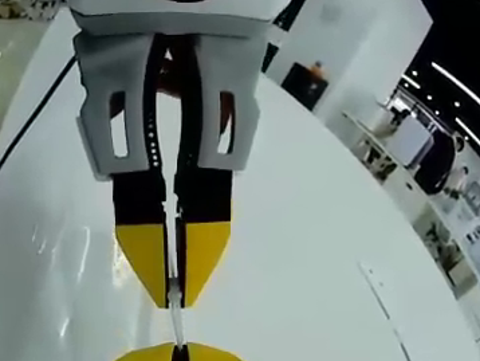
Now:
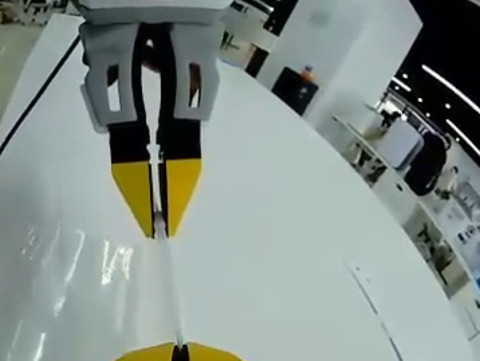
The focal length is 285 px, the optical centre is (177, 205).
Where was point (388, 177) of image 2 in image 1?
[398, 176]
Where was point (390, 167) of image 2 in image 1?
[400, 165]
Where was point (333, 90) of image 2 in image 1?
[343, 86]
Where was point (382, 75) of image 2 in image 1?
[392, 72]
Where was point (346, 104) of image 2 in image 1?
[356, 100]
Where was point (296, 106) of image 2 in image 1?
[306, 102]
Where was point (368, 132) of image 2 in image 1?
[377, 129]
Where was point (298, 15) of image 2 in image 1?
[308, 10]
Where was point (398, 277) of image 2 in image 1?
[409, 278]
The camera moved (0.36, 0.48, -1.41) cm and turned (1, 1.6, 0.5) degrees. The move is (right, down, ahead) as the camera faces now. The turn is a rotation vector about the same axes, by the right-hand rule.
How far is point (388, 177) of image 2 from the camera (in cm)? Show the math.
Same point in image 1: (398, 176)
Lens distortion: too large to triangulate
Estimated depth ≈ 187.1 cm
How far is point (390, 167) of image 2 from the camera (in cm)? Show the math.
Same point in image 1: (400, 165)
Lens distortion: too large to triangulate
Estimated depth ≈ 186.7 cm
